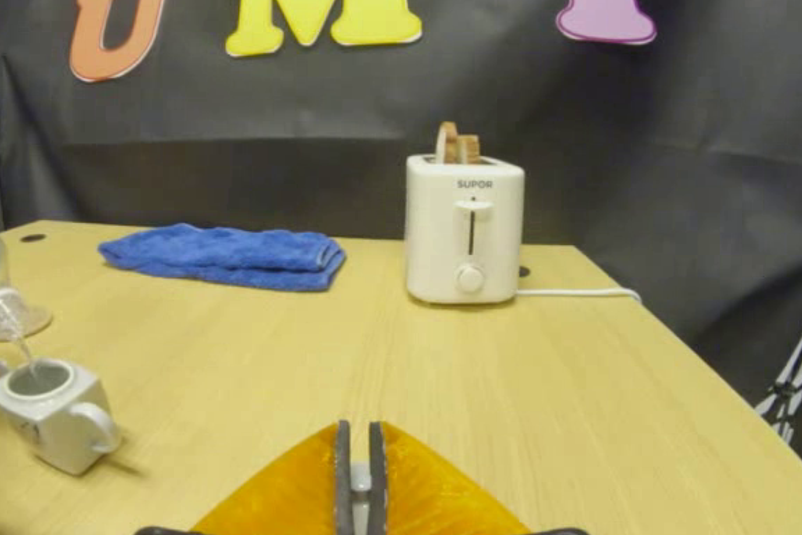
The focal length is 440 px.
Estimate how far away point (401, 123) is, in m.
0.666
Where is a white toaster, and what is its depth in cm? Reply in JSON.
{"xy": [465, 198], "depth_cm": 44.1}
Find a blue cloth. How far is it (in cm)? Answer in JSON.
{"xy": [280, 261], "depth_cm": 55.0}
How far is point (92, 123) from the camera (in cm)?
79.7
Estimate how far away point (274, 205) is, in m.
0.760
